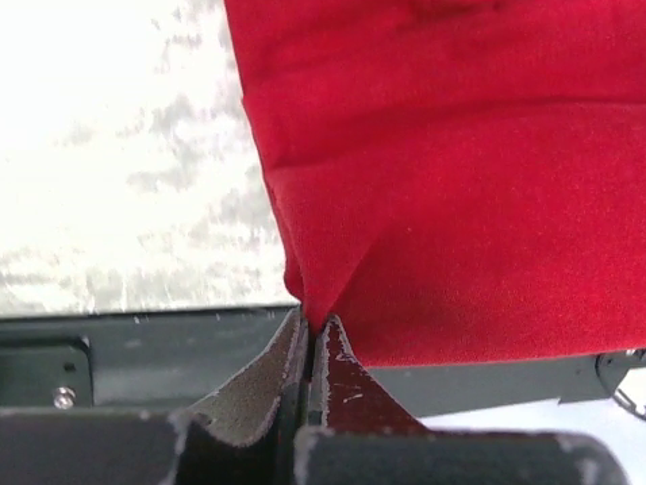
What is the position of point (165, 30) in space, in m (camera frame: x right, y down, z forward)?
(-0.070, -0.094, 0.239)

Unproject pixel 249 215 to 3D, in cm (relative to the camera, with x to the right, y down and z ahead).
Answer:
(-4.1, -1.5, 29.9)

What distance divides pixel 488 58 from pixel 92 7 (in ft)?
0.58

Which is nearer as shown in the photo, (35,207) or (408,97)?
(408,97)

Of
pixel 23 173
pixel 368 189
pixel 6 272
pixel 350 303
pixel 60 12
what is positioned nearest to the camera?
pixel 350 303

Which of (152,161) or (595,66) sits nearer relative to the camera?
(595,66)

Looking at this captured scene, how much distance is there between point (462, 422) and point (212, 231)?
297 millimetres

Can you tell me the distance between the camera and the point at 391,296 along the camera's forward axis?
0.16 meters

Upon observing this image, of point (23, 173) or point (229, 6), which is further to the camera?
point (23, 173)

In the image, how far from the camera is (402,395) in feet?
1.37

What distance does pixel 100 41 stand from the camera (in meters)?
0.23

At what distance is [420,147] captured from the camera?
0.678ft

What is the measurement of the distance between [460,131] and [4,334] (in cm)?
26.4

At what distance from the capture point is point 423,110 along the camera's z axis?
236mm

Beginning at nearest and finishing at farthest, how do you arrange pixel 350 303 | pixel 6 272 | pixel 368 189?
1. pixel 350 303
2. pixel 368 189
3. pixel 6 272

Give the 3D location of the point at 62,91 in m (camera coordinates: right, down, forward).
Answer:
(-0.116, -0.068, 0.241)

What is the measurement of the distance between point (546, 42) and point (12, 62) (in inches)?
9.35

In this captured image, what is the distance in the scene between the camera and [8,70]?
231 millimetres

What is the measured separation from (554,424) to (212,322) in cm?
37.4

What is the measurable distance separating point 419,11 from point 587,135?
0.10 metres

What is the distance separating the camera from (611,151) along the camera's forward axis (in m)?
0.20

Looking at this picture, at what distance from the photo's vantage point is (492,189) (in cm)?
18.9

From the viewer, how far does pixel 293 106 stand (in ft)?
0.81
